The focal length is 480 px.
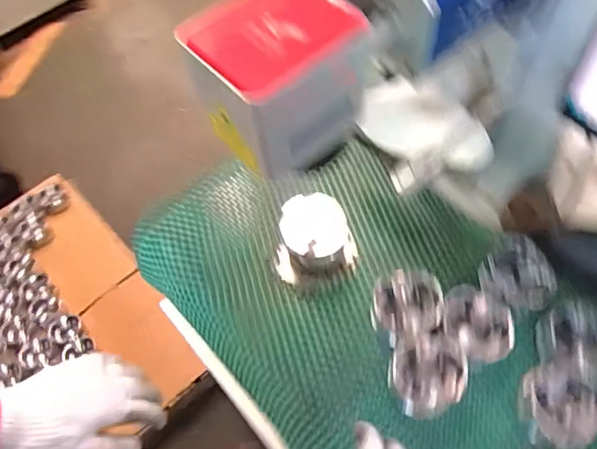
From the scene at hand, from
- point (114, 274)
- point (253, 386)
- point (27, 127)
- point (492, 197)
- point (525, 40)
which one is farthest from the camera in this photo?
point (27, 127)

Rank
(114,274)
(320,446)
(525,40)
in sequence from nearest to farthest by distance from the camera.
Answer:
(525,40)
(320,446)
(114,274)

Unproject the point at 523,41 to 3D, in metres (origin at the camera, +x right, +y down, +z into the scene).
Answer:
(0.242, -0.196, 0.514)

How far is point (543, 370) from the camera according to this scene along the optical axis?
1.824 feet

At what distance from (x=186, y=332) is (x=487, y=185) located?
0.511 meters

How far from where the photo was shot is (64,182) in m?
1.559

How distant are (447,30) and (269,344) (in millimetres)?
426

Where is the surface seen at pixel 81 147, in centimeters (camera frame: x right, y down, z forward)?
(-85.9, -30.4, 193.2)

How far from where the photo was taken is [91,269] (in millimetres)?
1433

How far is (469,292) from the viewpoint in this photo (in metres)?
0.593

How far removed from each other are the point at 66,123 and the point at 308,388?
5.870ft

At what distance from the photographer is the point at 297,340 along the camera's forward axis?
0.624 metres

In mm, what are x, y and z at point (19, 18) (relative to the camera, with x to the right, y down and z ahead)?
(-1141, -842, 2022)

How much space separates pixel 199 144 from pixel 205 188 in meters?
1.188

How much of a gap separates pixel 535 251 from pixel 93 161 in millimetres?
1746

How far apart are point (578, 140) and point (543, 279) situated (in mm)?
195

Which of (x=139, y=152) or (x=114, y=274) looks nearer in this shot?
(x=114, y=274)

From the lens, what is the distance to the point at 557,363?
550mm

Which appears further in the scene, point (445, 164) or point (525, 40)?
point (445, 164)

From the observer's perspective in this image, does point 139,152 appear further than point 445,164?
Yes

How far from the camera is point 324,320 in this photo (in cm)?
63.6

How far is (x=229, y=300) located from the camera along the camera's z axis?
0.670 m

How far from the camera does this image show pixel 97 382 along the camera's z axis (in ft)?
1.530
